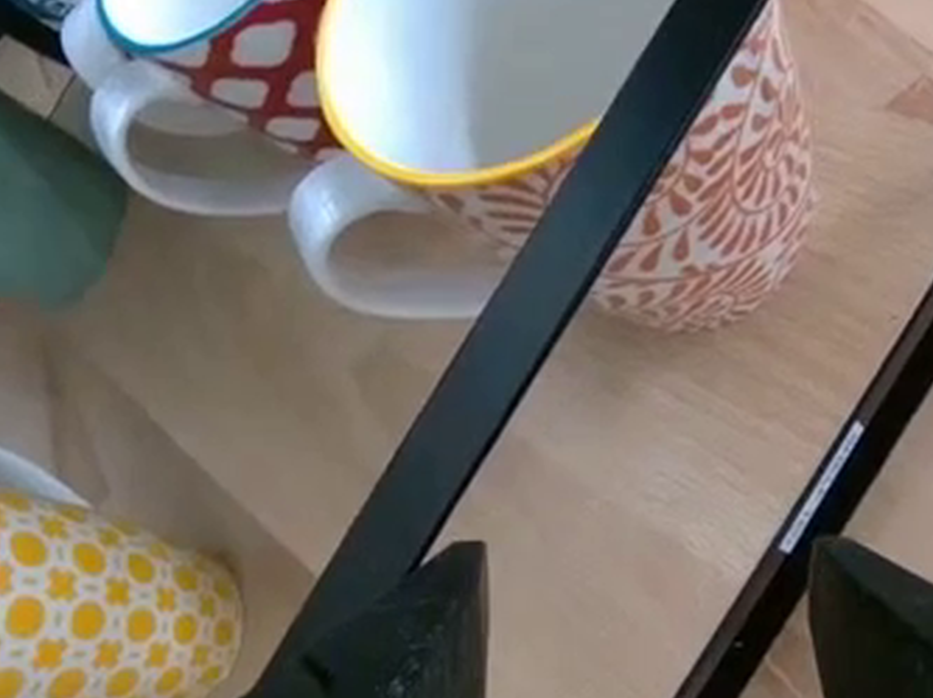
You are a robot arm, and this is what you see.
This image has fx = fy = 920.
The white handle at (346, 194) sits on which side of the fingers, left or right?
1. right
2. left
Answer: 2. left
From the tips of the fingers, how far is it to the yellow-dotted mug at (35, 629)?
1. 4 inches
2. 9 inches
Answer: 2. 9 inches
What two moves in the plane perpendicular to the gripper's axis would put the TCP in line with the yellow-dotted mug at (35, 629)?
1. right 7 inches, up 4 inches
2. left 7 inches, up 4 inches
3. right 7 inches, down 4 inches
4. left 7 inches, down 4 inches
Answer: 4. left 7 inches, down 4 inches
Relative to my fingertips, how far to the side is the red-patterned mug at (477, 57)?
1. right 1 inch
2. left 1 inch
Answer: 2. left 1 inch
